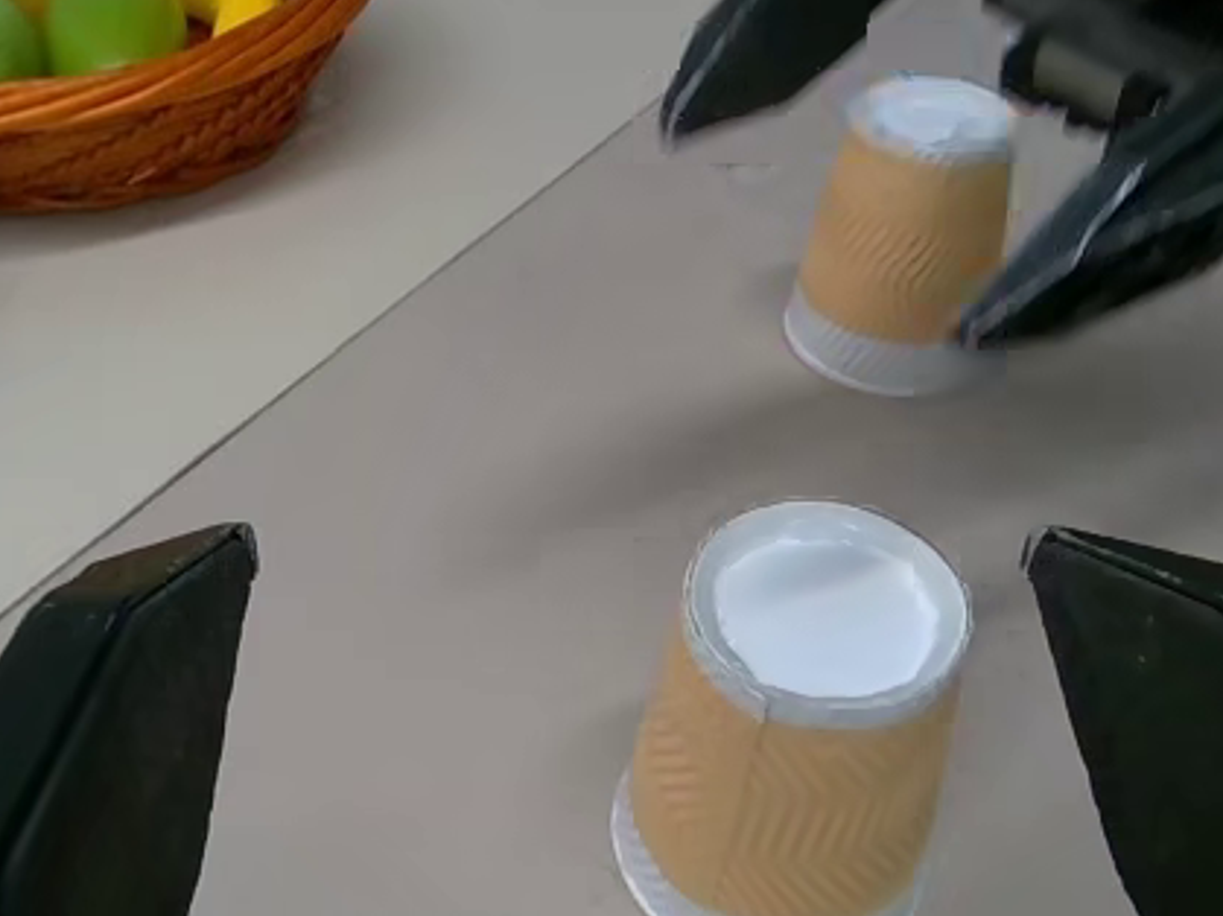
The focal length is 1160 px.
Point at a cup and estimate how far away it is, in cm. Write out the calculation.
Pixel: (783, 783)
Opposite edges: (648, 711), (943, 770)
Size in pixels = sqrt((943 - 648)**2 + (770 - 711)**2) = 301 px
Physical size ~ 5.5 cm
Depth = focal length * physical size / size in pixels = 1160 * 5.5 / 301 = 21.2 cm
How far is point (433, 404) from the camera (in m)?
0.377
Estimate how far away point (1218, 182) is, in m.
0.153
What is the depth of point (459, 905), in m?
0.251
